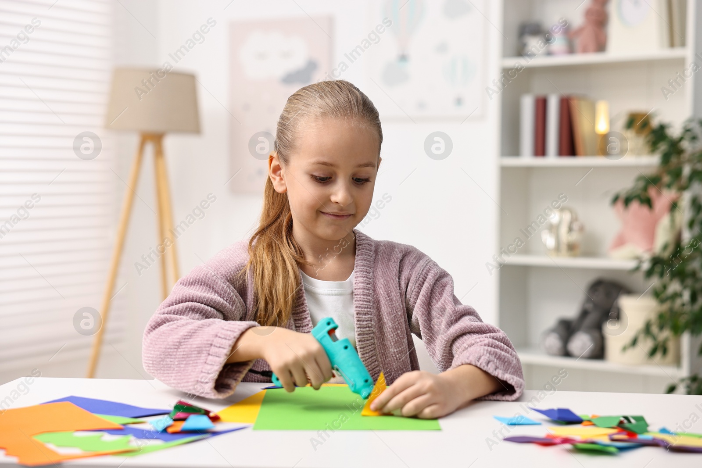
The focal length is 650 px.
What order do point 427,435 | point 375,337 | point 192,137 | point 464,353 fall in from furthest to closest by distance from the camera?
point 192,137, point 375,337, point 464,353, point 427,435

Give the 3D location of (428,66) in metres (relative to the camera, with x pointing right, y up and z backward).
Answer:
(0.33, 0.71, -2.78)

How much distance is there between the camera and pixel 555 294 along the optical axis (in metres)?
2.67

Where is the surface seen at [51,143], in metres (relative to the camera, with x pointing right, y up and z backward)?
(-1.26, 0.38, -2.75)

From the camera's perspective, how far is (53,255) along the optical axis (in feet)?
9.06

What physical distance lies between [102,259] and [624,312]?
2219mm

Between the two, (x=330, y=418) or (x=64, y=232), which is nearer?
(x=330, y=418)

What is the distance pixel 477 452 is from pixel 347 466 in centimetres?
14

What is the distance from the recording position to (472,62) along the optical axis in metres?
2.70

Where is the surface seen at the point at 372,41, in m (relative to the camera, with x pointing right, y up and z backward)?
(0.09, 0.84, -2.85)

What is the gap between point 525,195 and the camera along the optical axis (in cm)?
268

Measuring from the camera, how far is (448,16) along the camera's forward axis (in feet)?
8.95

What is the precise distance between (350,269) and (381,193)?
5.41ft

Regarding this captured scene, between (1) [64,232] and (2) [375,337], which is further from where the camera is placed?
(1) [64,232]

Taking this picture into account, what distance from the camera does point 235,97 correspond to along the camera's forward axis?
311cm

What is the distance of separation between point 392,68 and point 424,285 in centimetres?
186

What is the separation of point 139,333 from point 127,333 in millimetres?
63

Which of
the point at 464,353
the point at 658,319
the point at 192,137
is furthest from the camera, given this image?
the point at 192,137

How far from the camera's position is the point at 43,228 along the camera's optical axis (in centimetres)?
272

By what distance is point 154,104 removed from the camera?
2734 mm

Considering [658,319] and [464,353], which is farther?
[658,319]

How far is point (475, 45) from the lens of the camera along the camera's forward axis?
8.84ft

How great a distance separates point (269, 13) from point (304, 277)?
215 cm
